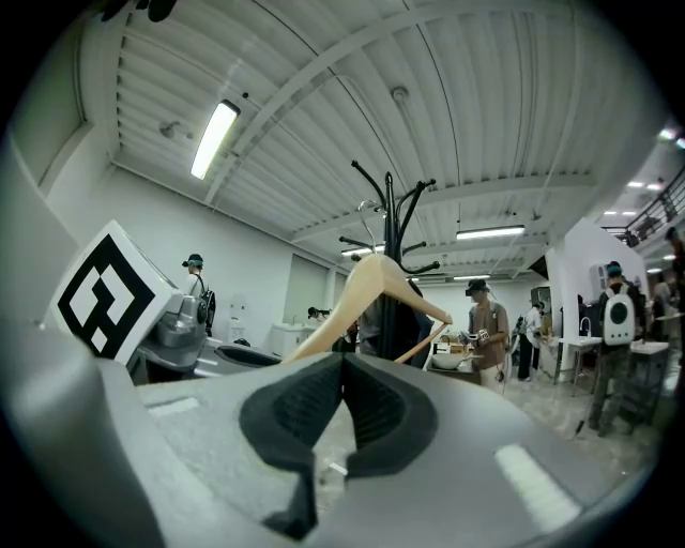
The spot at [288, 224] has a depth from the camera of 332.5cm.
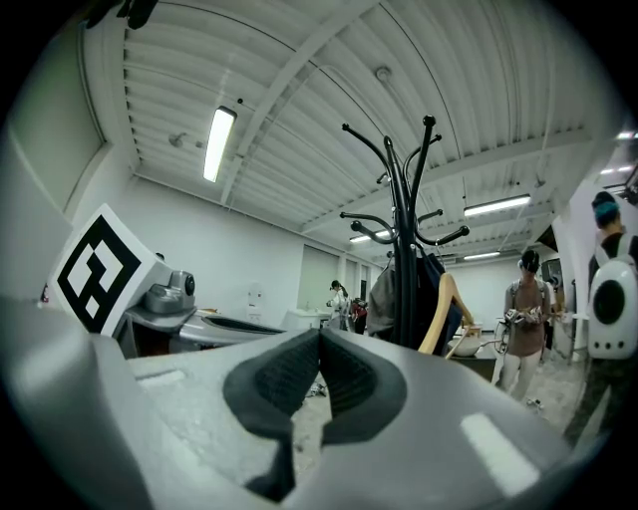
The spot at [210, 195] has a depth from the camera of 247.0cm.
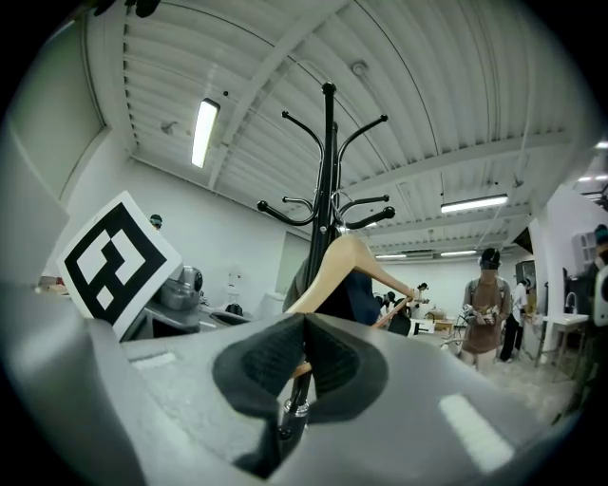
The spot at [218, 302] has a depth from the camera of 264.3cm.
